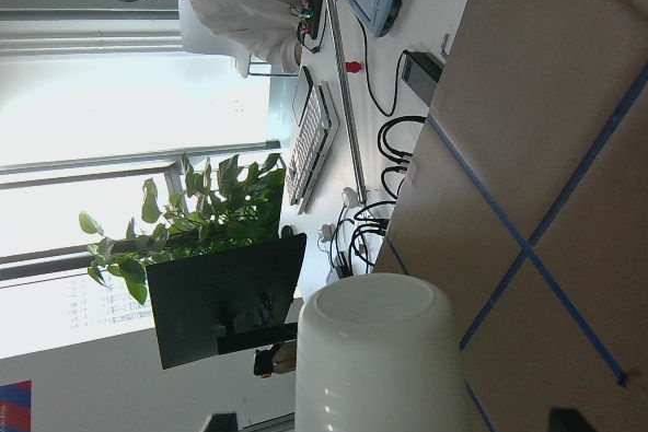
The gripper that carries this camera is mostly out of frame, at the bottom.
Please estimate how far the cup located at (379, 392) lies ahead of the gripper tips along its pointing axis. 0.034 m
